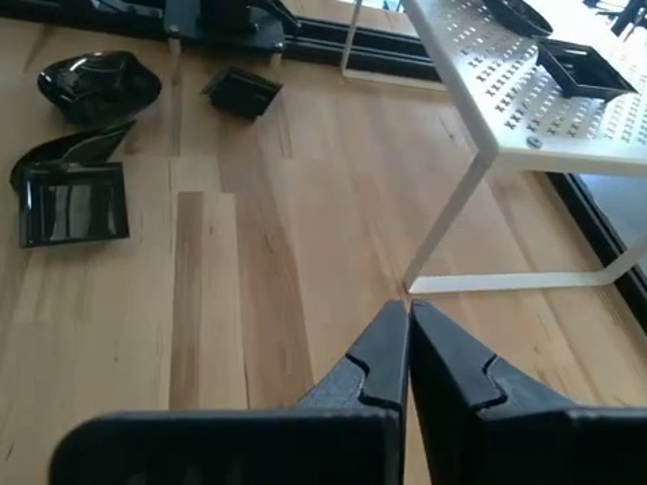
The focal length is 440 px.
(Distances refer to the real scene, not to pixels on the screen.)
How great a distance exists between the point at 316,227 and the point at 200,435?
0.340m

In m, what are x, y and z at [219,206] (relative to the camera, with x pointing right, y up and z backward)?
(-0.083, 0.029, -0.365)

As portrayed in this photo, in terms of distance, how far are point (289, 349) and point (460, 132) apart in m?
0.350

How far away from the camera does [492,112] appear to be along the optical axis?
255mm

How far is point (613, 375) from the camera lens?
342 millimetres

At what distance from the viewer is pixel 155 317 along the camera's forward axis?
298 mm

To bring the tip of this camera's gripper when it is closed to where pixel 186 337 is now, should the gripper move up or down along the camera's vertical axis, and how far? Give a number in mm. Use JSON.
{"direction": "down", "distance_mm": 43}

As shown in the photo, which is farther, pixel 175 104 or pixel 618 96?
pixel 175 104

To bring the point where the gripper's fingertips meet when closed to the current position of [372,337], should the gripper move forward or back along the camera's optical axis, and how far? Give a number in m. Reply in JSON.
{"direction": "back", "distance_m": 0.026}

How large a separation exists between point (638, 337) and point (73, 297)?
0.457 meters

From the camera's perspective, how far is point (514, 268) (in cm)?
39.3

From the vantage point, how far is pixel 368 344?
0.259 ft

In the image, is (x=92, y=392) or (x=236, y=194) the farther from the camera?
(x=236, y=194)

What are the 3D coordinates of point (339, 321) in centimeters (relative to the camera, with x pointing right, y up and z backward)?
(1.2, -5.8, -32.3)

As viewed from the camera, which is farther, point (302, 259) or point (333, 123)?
point (333, 123)

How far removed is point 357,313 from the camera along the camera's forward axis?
33.1 centimetres

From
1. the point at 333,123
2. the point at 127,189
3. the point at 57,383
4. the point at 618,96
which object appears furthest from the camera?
the point at 333,123

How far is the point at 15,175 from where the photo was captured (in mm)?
327

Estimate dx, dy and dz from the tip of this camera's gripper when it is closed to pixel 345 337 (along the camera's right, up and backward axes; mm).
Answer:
(-6, -50, -208)

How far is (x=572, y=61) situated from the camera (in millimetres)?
313

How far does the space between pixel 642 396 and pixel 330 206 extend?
1.009ft

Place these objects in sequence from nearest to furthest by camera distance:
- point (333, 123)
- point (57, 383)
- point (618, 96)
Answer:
point (57, 383), point (618, 96), point (333, 123)

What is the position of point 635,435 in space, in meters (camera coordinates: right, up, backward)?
(0.025, -0.016, -0.032)

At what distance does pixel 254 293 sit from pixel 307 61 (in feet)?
1.077

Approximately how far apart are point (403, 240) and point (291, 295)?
118 mm

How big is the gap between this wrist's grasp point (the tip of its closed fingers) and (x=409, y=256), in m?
0.273

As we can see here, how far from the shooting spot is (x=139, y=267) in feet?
1.042
